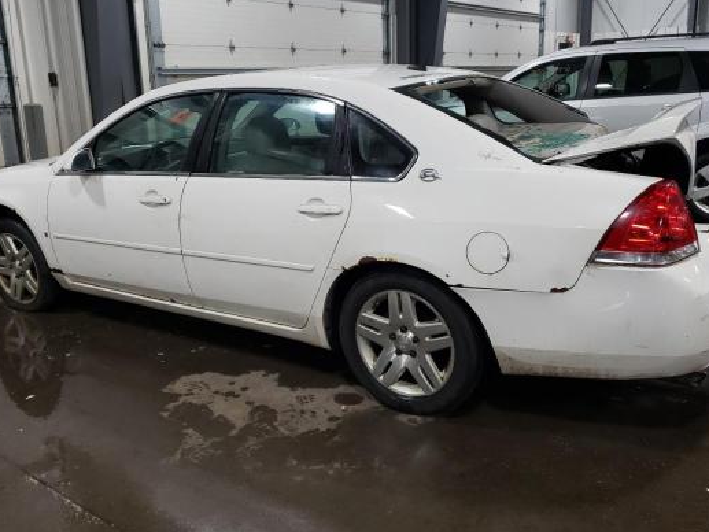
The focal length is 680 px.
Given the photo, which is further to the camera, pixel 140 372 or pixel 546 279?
pixel 140 372

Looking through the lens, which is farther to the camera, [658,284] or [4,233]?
[4,233]

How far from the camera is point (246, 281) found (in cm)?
315

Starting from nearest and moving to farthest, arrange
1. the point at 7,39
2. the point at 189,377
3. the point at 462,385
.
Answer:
1. the point at 462,385
2. the point at 189,377
3. the point at 7,39

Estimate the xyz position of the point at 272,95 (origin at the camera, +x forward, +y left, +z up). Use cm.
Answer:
(318, 39, 81)

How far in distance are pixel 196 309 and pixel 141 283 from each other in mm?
370

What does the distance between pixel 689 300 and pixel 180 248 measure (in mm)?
2243

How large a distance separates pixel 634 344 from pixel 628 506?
546 mm

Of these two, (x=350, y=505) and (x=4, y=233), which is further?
(x=4, y=233)

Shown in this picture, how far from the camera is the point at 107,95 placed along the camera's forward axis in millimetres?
7657

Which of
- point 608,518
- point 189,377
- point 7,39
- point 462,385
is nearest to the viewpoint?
point 608,518

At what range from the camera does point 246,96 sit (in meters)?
3.26

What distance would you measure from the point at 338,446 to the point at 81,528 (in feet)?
3.19

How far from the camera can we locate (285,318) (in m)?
3.13

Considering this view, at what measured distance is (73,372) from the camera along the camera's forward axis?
3.55 m

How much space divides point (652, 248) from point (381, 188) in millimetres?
1033

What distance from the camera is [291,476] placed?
8.42 ft

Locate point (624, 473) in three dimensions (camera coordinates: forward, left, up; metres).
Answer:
(2.49, -0.98, -0.75)

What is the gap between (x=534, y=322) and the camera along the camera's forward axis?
8.23 feet

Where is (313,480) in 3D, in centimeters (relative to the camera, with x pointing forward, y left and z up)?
(253, 15, -79)

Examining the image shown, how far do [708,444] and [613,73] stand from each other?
4.70 metres

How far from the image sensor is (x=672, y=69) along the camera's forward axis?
615cm

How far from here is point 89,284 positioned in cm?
395
